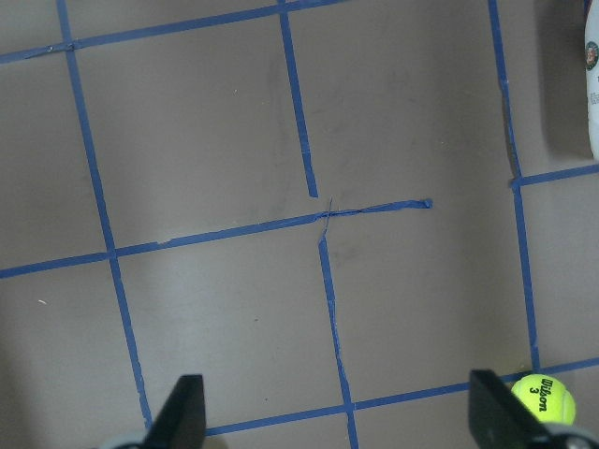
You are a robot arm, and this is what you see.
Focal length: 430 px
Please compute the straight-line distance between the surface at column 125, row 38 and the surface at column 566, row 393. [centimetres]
approx. 65.5 centimetres
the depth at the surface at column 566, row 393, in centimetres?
approx. 51.3 centimetres
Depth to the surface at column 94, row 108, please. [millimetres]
approx. 494 millimetres
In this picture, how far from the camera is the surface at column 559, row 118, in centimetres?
approx. 51.1 centimetres
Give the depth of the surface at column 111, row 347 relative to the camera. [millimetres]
approx. 526 millimetres
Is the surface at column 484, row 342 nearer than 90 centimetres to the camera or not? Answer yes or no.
yes
